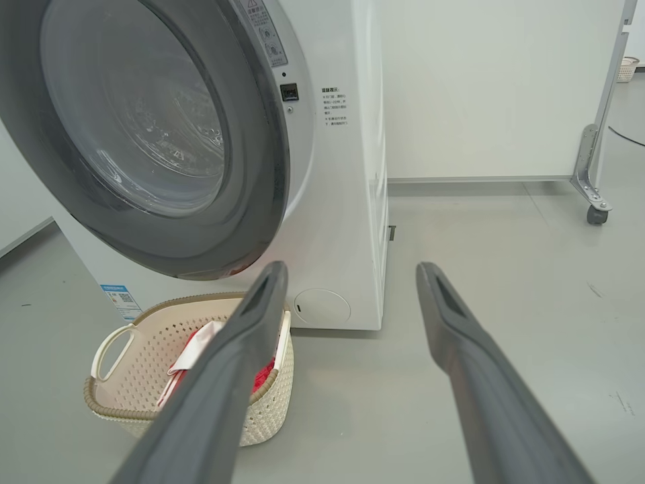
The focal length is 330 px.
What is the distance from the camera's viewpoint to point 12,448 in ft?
1.811

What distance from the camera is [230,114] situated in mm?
372

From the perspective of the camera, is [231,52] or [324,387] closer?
[231,52]

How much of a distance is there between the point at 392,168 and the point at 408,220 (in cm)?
17.5

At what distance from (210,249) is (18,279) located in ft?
3.245

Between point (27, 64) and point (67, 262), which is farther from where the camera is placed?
point (67, 262)

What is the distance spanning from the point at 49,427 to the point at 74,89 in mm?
582

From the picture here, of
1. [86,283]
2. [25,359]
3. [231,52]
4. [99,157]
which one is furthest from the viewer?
[86,283]

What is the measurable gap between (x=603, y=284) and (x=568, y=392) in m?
0.325

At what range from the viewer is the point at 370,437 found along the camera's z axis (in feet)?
1.598

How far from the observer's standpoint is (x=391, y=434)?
486 millimetres

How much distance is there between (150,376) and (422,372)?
18.95 inches

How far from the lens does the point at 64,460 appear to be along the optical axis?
20.62 inches

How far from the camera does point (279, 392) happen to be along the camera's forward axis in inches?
18.41

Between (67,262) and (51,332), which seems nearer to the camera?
(51,332)

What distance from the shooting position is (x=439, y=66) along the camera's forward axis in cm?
88.6

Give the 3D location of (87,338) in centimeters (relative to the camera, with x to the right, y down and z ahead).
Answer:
(-55.1, 22.6, 77.6)

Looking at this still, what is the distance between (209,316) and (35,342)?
1.699ft

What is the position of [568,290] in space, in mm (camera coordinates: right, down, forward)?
(539, 104, 688)

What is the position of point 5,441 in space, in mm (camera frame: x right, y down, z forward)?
(-576, 360, 568)

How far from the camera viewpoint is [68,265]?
109.3 centimetres

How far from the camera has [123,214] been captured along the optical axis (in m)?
0.540

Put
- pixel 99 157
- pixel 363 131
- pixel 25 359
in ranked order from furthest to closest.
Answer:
pixel 25 359 → pixel 99 157 → pixel 363 131
